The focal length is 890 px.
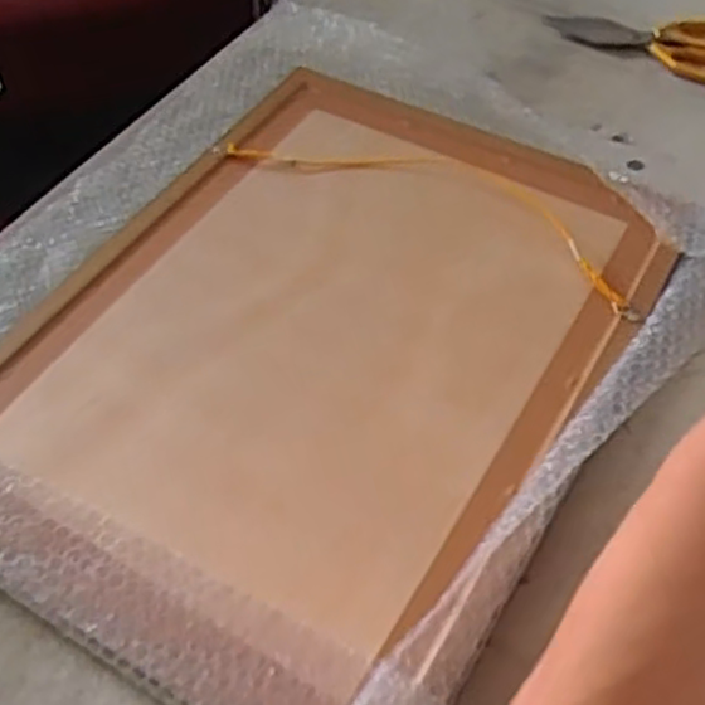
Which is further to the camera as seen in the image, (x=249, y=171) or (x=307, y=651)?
(x=249, y=171)

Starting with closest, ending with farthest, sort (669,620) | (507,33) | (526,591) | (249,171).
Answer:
(669,620) → (526,591) → (249,171) → (507,33)

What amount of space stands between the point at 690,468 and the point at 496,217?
472 mm

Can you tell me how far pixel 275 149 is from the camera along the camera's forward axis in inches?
32.56

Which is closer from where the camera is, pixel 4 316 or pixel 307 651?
pixel 307 651

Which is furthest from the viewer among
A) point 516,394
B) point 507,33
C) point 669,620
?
point 507,33

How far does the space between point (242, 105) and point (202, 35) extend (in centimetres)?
60.2

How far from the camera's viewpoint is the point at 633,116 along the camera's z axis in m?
0.904

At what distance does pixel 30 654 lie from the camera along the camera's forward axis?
545 mm

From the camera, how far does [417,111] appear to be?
884 mm

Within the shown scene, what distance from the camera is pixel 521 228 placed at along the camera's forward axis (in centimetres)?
76.2

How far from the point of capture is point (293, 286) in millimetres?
730

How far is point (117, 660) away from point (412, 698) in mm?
175

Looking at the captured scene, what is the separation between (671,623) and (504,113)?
63.7 centimetres

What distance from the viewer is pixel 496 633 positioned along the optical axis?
0.562m

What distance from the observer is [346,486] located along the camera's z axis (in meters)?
0.616

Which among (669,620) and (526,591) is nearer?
(669,620)

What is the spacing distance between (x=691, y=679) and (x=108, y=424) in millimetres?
438

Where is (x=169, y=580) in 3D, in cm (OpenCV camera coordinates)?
(-11.5, 14.3, 55.9)

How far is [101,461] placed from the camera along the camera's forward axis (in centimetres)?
61.7

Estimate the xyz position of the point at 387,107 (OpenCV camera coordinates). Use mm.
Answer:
(34, -245, 889)

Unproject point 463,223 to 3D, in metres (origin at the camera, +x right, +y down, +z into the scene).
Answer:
(0.095, -0.111, 0.771)

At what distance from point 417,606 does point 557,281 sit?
11.67 inches
